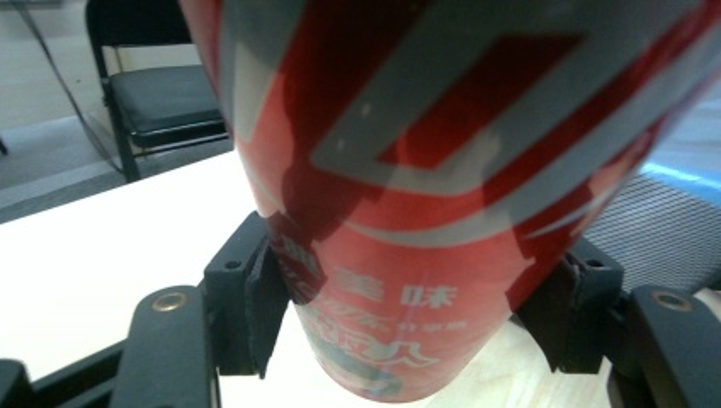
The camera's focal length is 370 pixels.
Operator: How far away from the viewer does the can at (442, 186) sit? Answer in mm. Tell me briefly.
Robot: The depth of the can at (442, 186) is 41 mm.
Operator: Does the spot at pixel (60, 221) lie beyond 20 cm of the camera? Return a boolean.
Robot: true
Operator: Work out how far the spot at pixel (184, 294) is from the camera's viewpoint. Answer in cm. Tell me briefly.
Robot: Seen from the camera, the spot at pixel (184, 294) lies at a depth of 6.6 cm.
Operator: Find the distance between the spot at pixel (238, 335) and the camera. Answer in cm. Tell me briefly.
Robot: From the viewpoint of this photo, the spot at pixel (238, 335) is 7.1 cm away.
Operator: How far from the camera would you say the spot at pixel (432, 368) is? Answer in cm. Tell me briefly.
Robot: The spot at pixel (432, 368) lies at roughly 8.1 cm from the camera.
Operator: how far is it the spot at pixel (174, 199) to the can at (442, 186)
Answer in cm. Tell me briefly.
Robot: The Euclidean distance from the spot at pixel (174, 199) to the can at (442, 186) measures 37.0 cm.
